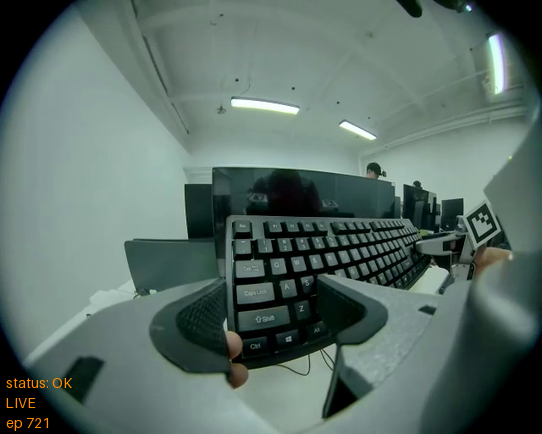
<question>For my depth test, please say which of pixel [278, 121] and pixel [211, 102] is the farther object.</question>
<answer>It's pixel [278, 121].</answer>
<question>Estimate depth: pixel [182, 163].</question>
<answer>The camera is 2.4 metres from pixel [182, 163].</answer>
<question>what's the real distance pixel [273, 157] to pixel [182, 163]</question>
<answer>I'd say 2.3 metres.</answer>
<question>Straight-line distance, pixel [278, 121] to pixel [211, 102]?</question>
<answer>1.6 metres or so.</answer>
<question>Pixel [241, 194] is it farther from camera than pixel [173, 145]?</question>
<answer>no</answer>
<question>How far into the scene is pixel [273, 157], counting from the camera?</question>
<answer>3.3 metres.</answer>
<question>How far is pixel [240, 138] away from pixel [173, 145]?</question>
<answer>Approximately 1.7 metres.</answer>
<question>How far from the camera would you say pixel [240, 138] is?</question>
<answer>That's 3.0 metres.</answer>
